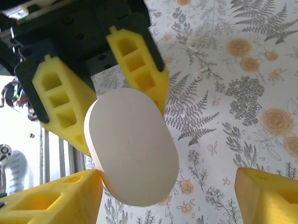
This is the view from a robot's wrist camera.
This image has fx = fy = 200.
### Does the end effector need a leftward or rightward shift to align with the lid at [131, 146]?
Should be left.

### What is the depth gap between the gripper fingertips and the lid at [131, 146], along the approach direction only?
Around 0.9 cm to go.

